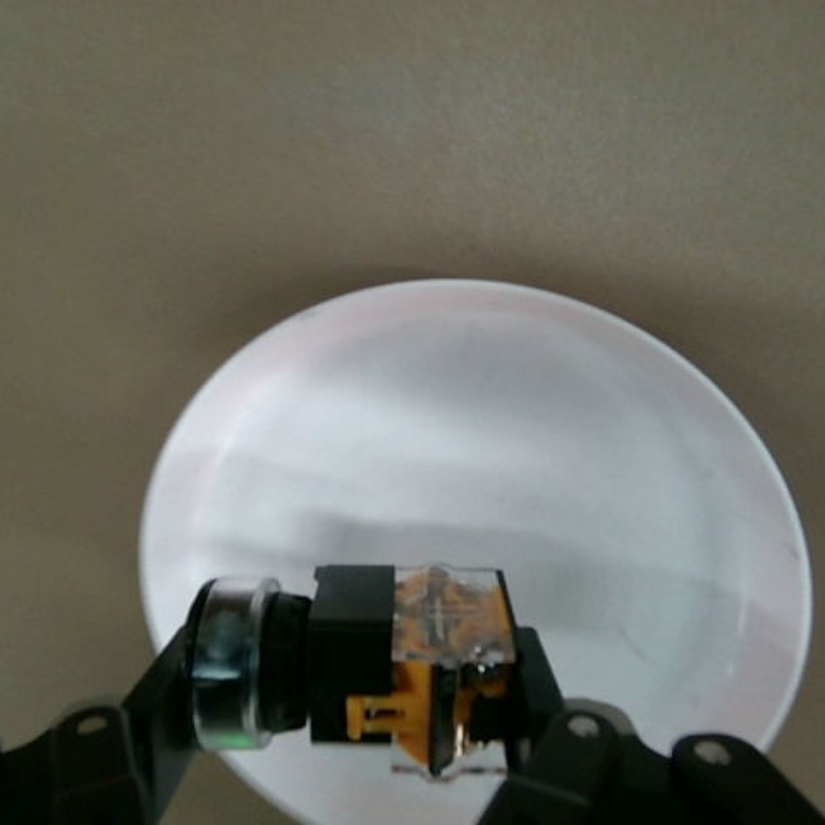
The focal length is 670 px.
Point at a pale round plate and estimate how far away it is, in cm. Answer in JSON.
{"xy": [458, 421], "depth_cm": 18.9}
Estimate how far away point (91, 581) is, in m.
0.231
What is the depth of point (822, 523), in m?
0.181
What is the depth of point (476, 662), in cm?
12.2
